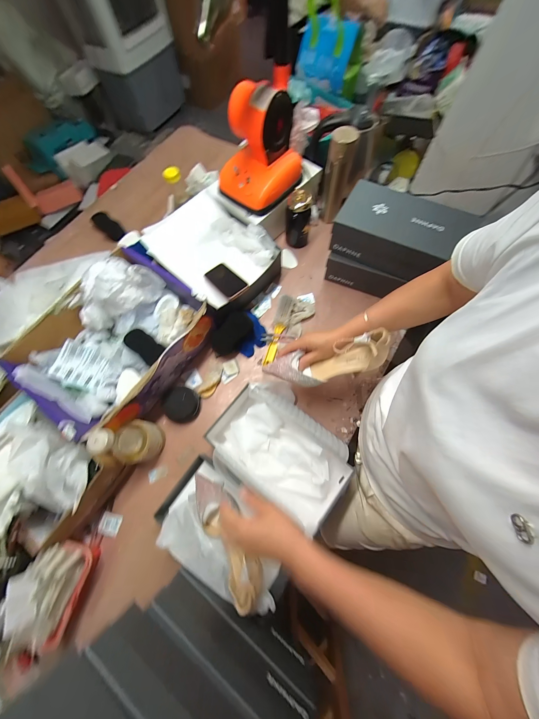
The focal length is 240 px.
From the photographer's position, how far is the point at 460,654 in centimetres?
23.1

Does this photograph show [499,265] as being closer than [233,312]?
Yes

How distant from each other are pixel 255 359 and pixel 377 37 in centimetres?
160.6

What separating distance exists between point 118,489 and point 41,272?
2.408ft

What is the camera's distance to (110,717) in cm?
23.5

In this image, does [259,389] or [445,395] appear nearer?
[445,395]

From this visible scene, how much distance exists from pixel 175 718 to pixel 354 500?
39.8cm

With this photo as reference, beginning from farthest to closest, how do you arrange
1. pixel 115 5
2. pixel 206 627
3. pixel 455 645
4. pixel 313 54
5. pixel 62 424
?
pixel 115 5 > pixel 313 54 > pixel 62 424 > pixel 206 627 > pixel 455 645

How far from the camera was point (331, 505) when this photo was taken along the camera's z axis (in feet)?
1.608

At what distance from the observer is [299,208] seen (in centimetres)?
66.1

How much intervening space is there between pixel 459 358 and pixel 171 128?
2.751 m

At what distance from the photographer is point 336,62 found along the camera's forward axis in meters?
0.777

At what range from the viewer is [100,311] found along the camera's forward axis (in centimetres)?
60.6

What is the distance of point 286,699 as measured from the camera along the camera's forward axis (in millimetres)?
363

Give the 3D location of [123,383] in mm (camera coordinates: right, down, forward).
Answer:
(-372, 61, 612)

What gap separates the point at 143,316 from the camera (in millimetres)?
658

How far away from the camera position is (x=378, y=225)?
564 millimetres

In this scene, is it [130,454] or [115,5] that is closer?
[130,454]

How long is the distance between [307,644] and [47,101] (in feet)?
10.742

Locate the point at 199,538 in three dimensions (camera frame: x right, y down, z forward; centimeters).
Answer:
(-14.8, 37.8, 50.7)

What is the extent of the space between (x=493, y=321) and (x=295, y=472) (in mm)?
459

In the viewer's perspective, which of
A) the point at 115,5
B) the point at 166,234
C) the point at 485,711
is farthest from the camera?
the point at 115,5

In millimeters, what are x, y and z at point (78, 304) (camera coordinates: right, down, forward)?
(-489, -142, 616)
